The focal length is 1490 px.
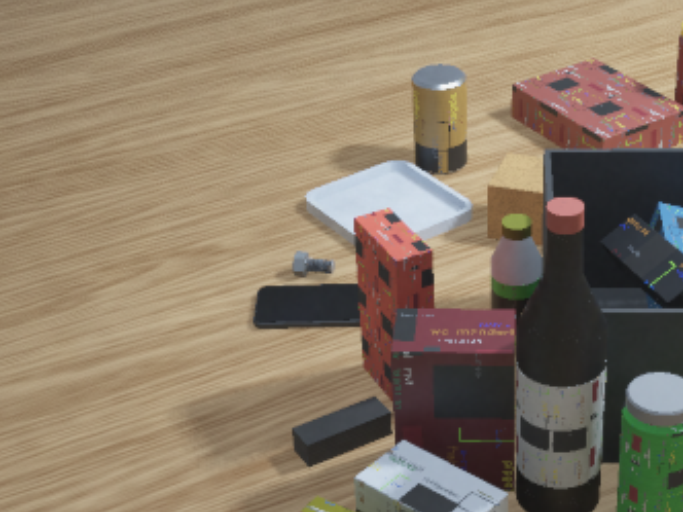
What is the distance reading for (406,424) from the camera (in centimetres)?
131.4

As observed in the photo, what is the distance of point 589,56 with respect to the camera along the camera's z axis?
2.118m

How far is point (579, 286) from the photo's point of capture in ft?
3.940

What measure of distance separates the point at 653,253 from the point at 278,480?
0.410m

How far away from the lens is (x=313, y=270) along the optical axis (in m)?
1.662

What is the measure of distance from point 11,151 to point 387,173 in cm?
49.6

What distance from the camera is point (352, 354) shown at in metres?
1.539

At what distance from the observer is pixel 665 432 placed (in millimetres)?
1196

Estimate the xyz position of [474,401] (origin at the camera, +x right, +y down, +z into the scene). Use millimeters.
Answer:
(115, 127, 1292)

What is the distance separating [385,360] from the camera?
1451 millimetres

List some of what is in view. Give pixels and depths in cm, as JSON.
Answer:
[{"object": "block", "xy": [342, 430], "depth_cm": 139.1}, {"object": "box", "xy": [435, 502], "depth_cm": 123.2}]

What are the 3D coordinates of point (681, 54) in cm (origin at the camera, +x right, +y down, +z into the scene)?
(42.5, -25.2, 185.2)

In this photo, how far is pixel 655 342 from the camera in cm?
129.0
